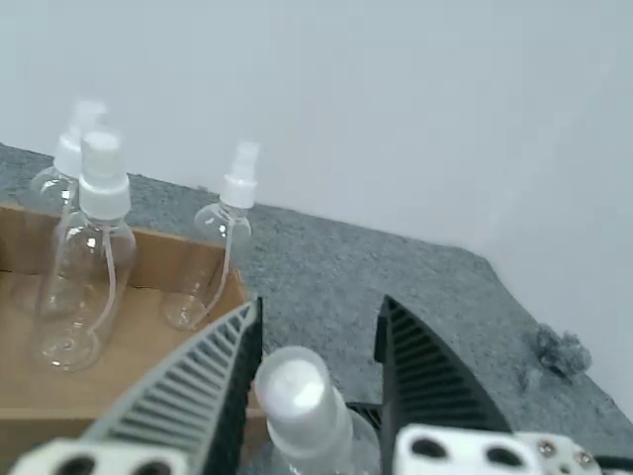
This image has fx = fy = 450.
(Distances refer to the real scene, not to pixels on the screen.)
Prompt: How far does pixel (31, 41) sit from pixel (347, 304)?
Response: 0.441 m

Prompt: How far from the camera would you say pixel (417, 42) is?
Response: 0.596 m

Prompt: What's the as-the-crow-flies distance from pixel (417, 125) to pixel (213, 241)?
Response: 0.429 m

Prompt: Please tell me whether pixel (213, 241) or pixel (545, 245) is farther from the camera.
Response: Pixel (545, 245)

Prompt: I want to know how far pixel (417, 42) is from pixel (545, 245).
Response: 0.413 m

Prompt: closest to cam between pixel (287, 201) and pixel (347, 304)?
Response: Pixel (347, 304)

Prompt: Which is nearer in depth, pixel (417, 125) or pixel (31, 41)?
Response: Pixel (31, 41)

